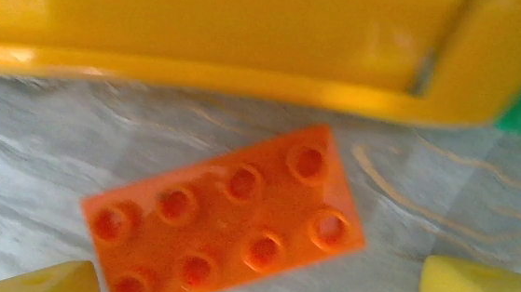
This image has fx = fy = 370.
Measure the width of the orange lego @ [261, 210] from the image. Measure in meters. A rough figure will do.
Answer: 0.03
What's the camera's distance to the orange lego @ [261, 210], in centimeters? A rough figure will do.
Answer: 9
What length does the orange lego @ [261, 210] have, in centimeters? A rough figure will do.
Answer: 6
